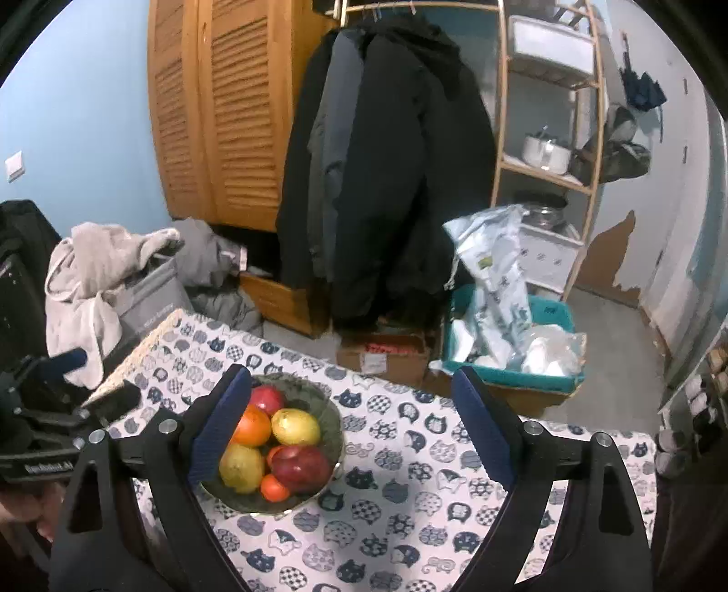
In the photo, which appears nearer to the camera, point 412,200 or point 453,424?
point 453,424

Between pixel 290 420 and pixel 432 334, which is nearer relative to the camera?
pixel 290 420

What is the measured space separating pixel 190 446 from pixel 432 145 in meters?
0.617

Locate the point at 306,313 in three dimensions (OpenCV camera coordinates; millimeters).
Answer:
(-159, 64, 980)

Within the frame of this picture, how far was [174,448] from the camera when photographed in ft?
0.198

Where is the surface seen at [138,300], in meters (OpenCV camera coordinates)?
(-0.511, 0.013, 0.531)

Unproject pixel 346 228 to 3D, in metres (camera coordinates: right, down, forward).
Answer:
(-0.012, -0.139, 0.582)

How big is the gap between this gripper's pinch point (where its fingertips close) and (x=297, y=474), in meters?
0.245

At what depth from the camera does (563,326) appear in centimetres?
60.6

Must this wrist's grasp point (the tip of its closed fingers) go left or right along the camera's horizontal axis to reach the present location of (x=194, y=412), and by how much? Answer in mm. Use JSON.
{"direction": "left", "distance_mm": 53}

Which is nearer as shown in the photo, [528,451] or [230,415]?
[528,451]

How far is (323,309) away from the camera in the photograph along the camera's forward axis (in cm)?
103.0

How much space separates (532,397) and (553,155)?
0.621m

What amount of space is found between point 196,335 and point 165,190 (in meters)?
0.856

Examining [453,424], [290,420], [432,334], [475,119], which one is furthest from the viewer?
[432,334]

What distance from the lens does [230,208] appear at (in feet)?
2.868

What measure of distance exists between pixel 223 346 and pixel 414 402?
402 millimetres

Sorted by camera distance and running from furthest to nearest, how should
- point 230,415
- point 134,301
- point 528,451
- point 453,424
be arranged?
1. point 134,301
2. point 453,424
3. point 230,415
4. point 528,451

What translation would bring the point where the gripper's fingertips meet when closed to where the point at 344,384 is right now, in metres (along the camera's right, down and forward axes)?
(-0.015, 0.121, 0.346)

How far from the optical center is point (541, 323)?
2.196 feet

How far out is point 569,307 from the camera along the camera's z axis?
121.1cm

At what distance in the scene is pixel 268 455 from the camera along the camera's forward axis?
1.156 feet

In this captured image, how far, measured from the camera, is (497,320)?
57.2cm

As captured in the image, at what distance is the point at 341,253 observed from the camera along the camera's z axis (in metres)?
0.624

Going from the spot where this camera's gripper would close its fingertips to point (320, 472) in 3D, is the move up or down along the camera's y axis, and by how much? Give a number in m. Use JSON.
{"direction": "down", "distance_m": 0.180}

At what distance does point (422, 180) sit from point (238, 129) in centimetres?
56.2

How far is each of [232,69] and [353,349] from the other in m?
0.949
